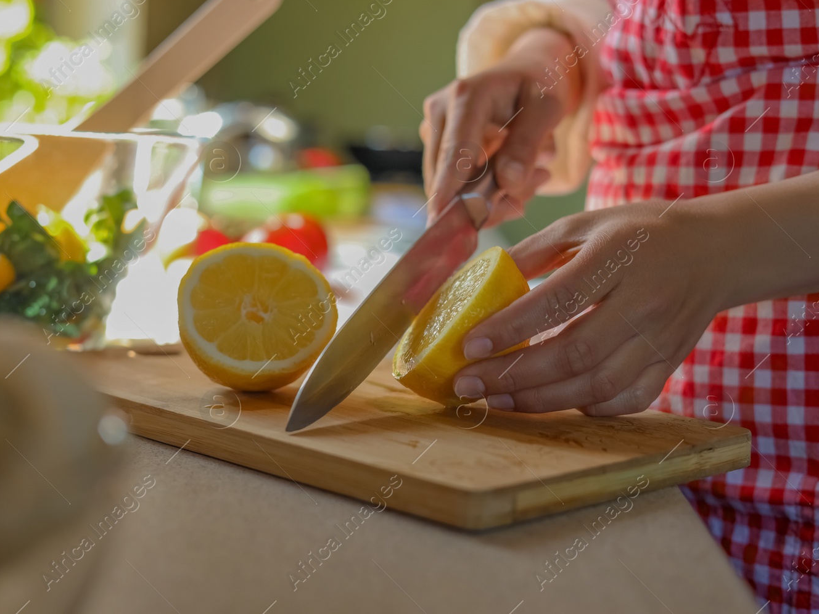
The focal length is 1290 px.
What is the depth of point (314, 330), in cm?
57.5
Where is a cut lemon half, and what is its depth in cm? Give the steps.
Pixel: (453, 323)
Edges: (407, 386), (506, 254)
Size in pixels = √((506 − 407)² + (386 − 254)²) = 165 px
Actual size ≈ 7.0 cm
Distance from the camera = focal length × actual size / size in pixels = 1290 × 7.0 / 165 = 54.7 cm
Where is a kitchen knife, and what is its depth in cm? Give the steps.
Pixel: (394, 304)
Edges: (289, 431), (493, 178)
Size in pixels = √((493 − 289)² + (431 − 178)²) = 325 px
Actual size ≈ 14.6 cm
Distance from the camera = focal length × actual size / size in pixels = 1290 × 14.6 / 325 = 58.0 cm
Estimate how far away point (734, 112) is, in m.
0.62
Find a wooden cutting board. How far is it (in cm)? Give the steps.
Pixel: (420, 444)
Edges: (94, 384), (745, 463)
Size in pixels = √((745 − 94)² + (463 − 384)²) = 656 px
Actual size ≈ 26.1 cm
Distance from the camera = focal length × actual size / size in pixels = 1290 × 26.1 / 656 = 51.3 cm
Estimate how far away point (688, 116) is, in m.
0.65
